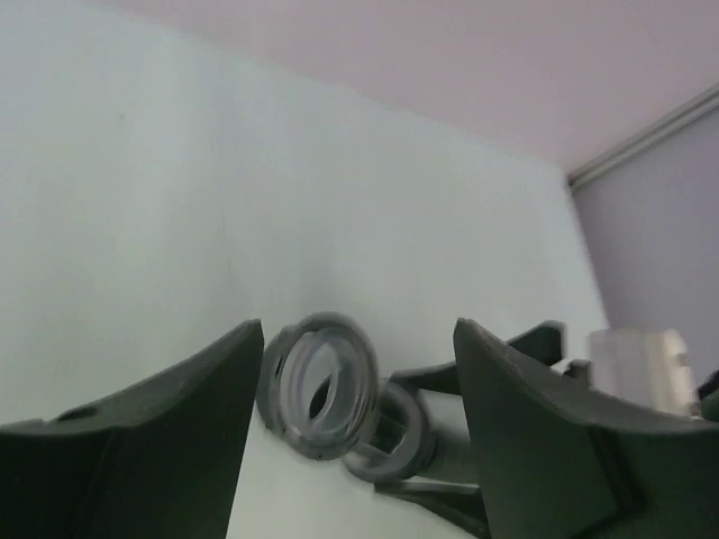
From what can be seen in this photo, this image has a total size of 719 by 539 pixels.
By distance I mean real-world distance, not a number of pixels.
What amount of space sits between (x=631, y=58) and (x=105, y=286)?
74.2cm

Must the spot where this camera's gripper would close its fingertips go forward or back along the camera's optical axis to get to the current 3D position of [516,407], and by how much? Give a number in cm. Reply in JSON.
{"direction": "back", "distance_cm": 5.7}

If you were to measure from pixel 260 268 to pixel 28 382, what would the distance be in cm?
22.2

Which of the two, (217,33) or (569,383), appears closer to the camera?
(569,383)

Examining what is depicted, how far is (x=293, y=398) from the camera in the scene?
0.696ft

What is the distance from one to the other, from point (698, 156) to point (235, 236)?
77.6 centimetres

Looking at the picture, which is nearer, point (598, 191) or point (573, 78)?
point (573, 78)

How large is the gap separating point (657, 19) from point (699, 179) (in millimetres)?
301

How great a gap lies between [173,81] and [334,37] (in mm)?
204

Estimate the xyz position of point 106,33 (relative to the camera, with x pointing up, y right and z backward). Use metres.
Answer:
(0.267, -0.287, -0.484)

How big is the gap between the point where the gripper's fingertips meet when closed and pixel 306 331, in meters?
0.08

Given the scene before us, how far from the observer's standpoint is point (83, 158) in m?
0.42

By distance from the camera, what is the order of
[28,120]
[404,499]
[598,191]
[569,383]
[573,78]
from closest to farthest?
1. [569,383]
2. [404,499]
3. [28,120]
4. [573,78]
5. [598,191]

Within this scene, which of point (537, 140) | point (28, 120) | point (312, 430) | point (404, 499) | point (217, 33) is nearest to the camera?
point (312, 430)

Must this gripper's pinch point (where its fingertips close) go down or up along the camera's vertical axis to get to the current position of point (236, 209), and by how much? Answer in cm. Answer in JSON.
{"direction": "up", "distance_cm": 8.8}

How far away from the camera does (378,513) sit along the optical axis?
44.5cm

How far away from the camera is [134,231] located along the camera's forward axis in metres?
0.42

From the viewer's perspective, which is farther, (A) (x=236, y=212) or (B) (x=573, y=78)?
(B) (x=573, y=78)

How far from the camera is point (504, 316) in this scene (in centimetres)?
64.6

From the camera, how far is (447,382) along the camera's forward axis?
288 millimetres

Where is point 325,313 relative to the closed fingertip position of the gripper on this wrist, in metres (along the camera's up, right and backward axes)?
(-0.028, -0.041, -0.347)

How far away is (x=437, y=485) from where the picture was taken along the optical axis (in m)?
0.26

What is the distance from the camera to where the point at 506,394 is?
3.89 inches

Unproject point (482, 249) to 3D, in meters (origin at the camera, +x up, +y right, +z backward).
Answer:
(0.036, 0.183, -0.674)

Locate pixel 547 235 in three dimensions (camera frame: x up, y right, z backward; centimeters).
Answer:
(6.8, 32.9, -78.2)

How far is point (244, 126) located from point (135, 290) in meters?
0.24

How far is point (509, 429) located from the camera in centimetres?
9.7
